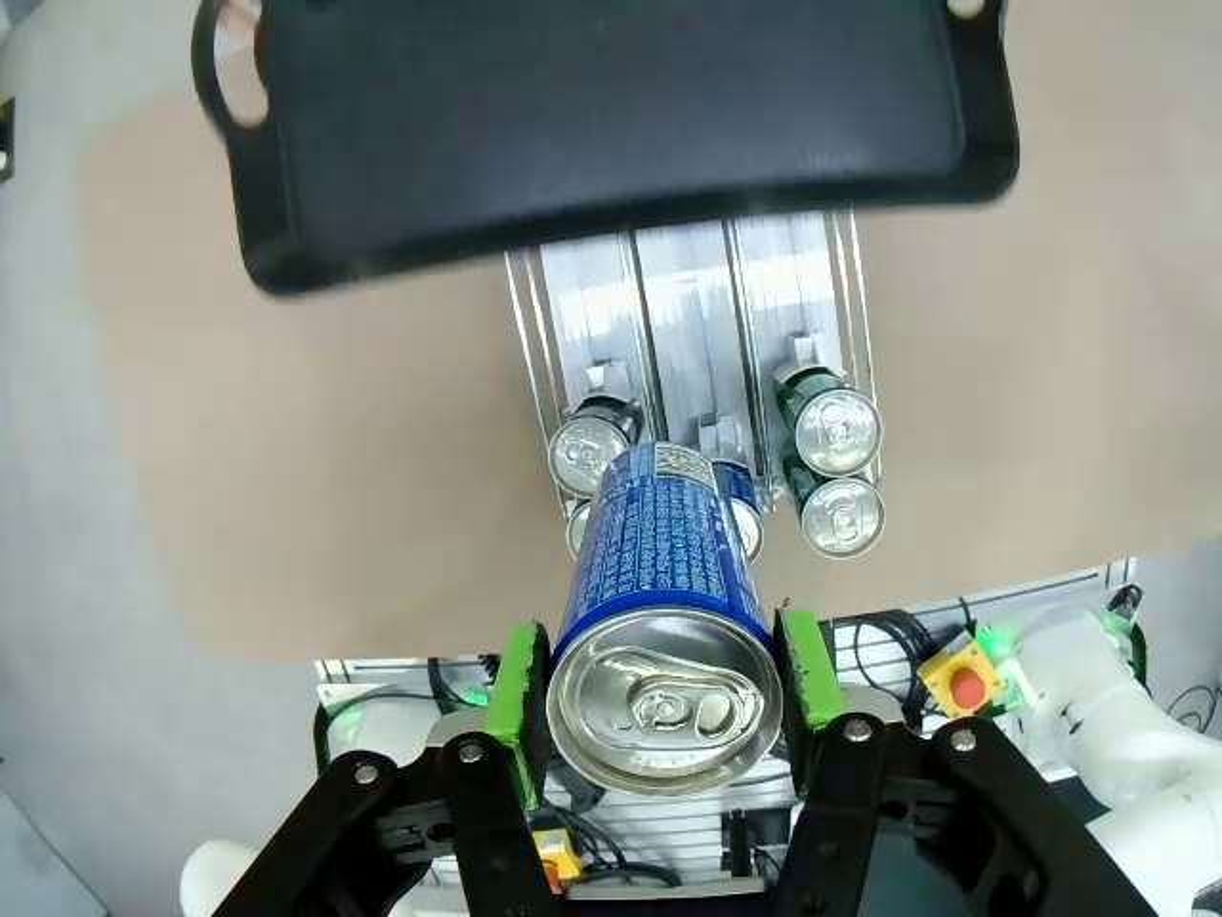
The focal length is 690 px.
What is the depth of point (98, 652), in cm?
193.9
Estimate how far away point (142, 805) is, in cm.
218.3
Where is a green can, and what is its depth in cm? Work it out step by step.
Pixel: (842, 514)
Endpoints: (807, 540), (839, 479)
Size in pixels = √((839 - 807)² + (540 - 479)²) = 69 px
Physical size ≈ 4.1 cm
Depth = focal length × physical size / size in pixels = 690 × 4.1 / 69 = 41.0 cm
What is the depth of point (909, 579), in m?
0.554
